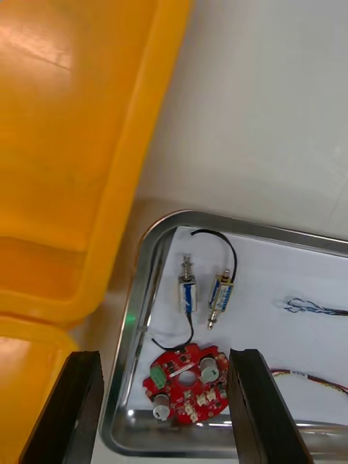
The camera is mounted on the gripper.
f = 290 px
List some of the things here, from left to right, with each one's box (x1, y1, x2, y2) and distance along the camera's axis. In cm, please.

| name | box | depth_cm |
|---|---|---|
| yellow plastic bin | [0, 0, 191, 323] | 20.0 |
| yellow plastic bin | [0, 316, 78, 464] | 26.1 |
| metal tray | [101, 211, 348, 462] | 28.5 |
| white paper sheet | [128, 227, 348, 425] | 27.0 |
| red circuit board | [143, 344, 228, 423] | 28.4 |
| small metal solenoid | [178, 254, 197, 314] | 25.0 |
| small metal solenoid | [207, 269, 233, 330] | 25.7 |
| multicolored wire cable | [270, 368, 348, 396] | 31.0 |
| multicolored wire cable | [284, 297, 348, 316] | 28.6 |

